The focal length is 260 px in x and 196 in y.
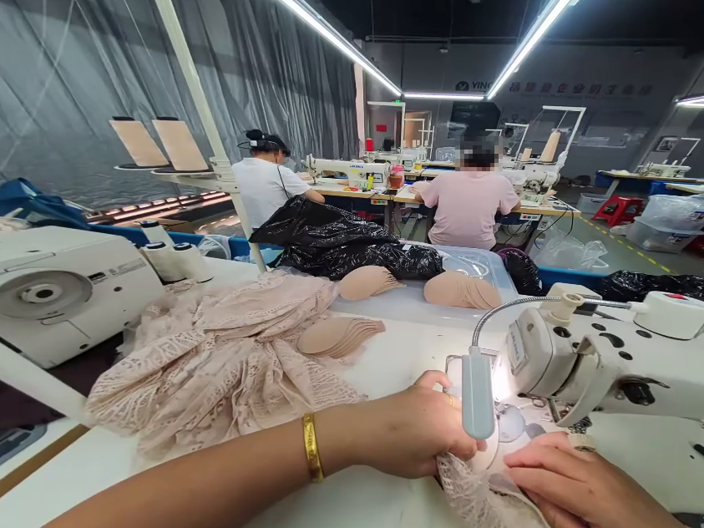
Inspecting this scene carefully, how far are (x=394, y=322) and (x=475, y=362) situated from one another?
247 millimetres

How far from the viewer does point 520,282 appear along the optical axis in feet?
1.852

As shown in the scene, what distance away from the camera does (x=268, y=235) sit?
0.561 meters

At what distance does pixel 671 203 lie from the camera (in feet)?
5.954

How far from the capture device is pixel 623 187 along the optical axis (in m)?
3.409

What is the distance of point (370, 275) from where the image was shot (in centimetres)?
53.6

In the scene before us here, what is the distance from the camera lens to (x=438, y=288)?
19.72 inches

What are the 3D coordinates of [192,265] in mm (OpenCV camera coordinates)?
(-327, 3, 629)

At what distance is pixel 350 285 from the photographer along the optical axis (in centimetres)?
52.8

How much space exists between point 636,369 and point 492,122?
595.5cm

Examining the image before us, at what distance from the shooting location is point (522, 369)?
199mm

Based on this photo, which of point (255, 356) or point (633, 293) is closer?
point (255, 356)

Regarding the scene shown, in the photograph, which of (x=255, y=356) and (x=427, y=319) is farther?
(x=427, y=319)

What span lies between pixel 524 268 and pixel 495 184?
71.5 centimetres

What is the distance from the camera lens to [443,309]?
50.1cm

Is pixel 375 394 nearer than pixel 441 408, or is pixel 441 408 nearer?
pixel 441 408

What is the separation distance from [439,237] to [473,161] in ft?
1.822

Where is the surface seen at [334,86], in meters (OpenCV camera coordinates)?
(-0.244, -3.638, 4.020)

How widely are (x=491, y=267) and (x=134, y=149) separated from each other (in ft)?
2.740

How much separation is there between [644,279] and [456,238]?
0.753 metres

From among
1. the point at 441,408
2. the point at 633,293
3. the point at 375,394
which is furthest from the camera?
the point at 633,293

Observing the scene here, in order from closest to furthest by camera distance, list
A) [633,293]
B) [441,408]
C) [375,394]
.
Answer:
[441,408] → [375,394] → [633,293]

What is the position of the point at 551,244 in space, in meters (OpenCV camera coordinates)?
(1.290, -0.164, 1.456)
